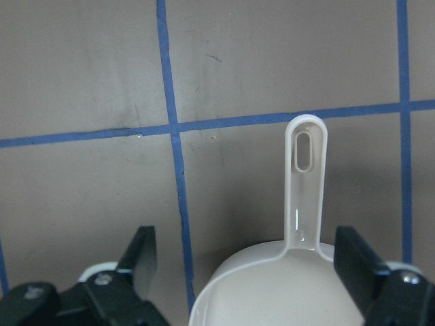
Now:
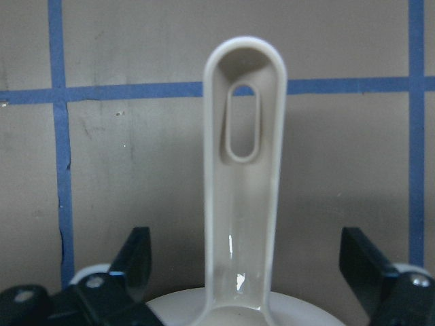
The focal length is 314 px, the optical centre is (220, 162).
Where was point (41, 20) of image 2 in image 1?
[158, 80]
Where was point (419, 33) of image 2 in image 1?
[405, 74]
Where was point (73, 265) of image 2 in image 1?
[190, 232]
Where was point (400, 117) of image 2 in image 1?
[395, 129]
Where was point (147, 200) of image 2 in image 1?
[234, 191]
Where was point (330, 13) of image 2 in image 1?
[346, 64]
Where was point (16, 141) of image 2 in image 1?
[149, 158]
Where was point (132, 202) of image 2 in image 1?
[224, 192]
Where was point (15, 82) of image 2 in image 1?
[145, 121]
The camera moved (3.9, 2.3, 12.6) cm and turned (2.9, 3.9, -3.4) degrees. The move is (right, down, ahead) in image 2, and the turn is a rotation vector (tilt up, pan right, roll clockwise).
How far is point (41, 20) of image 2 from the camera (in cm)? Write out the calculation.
In image 1: (158, 80)
Lens distortion: small
Corrected for the turn = (158, 80) rotated by (-2.9, -3.9, 3.4) degrees = (141, 91)
Disparity in x = 141 - 41 = 100 px
Pixels from centre = 141 - 220 = -79 px
Depth = (focal length · move right - pixels from centre · move ahead) / disparity = (314 · 3.9 - (-79) · 12.6) / 100 = (1224.6 - (-995.4)) / 100 = 2220 / 100 = 22.2 cm
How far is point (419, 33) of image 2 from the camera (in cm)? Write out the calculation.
In image 1: (405, 74)
Lens distortion: small
Corrected for the turn = (405, 74) rotated by (-2.9, -3.9, 3.4) degrees = (379, 104)
Disparity in y = 104 - 33 = 71 px
Pixels from centre = 104 - 162 = -58 px
Depth = (focal length · move down - pixels from centre · move ahead) / disparity = (314 · 2.3 - (-58) · 12.6) / 71 = (722.2 - (-730.8)) / 71 = 1453 / 71 = 20.5 cm
